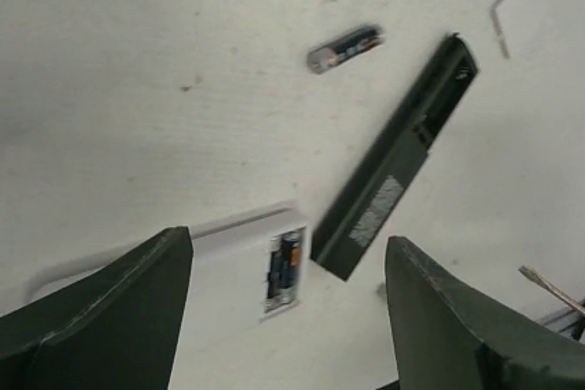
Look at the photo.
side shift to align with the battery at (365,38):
31 mm to the right
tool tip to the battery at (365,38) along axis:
134 mm
